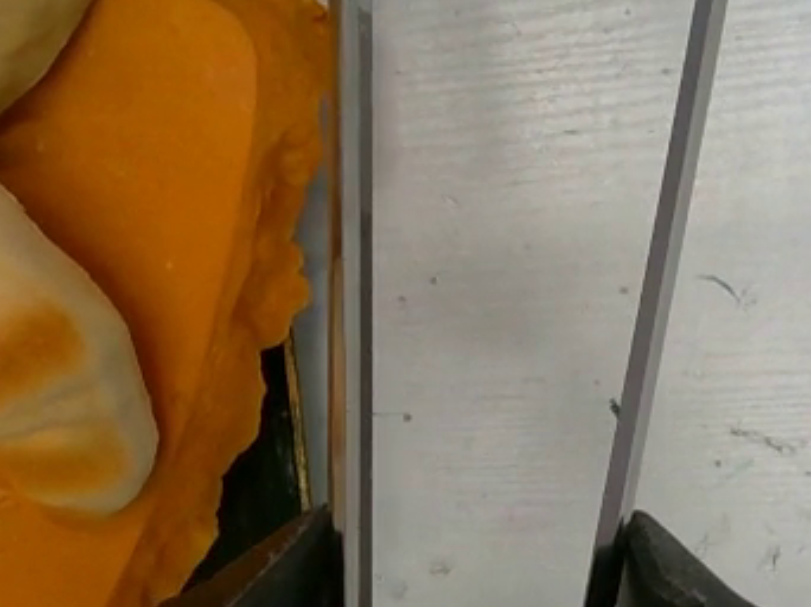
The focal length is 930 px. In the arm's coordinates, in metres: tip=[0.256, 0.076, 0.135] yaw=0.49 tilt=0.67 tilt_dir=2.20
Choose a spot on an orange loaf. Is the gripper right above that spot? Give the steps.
Orange loaf: pixel (162, 152)
Spot straight below the gripper: (544, 390)
Gap right in the image ≈ -0.078 m
Gap up in the image ≈ 0.062 m
Image right, in the arm's axes = (cos(yaw), sin(yaw)) = (cos(0.49), sin(0.49)) = (0.882, 0.471)
Image up, in the arm's axes = (-sin(yaw), cos(yaw)) = (-0.471, 0.882)
Move = gap right · image right + gap up · image up = -0.078 · (0.882, 0.471) + 0.062 · (-0.471, 0.882) = (-0.098, 0.018) m
Target = tip + move = (0.256, 0.076) + (-0.098, 0.018) = (0.158, 0.094) m
Distance to move = √((-0.098)² + 0.018²) = 0.100 m
Lined up (within 0.02 m)? 0.100 ≥ 0.02, so no
